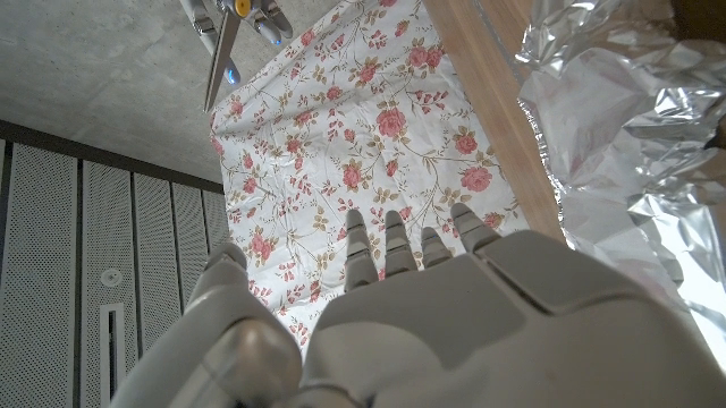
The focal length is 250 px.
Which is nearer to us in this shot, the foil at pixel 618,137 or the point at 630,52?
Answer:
the point at 630,52
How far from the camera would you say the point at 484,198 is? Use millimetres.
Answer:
approx. 587 millimetres
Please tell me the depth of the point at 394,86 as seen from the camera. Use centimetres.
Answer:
approx. 73.6 centimetres
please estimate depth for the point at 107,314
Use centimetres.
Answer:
approx. 105.5 centimetres
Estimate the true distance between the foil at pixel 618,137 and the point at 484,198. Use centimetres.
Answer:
approx. 40.5 centimetres
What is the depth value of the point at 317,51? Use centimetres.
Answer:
approx. 88.0 centimetres
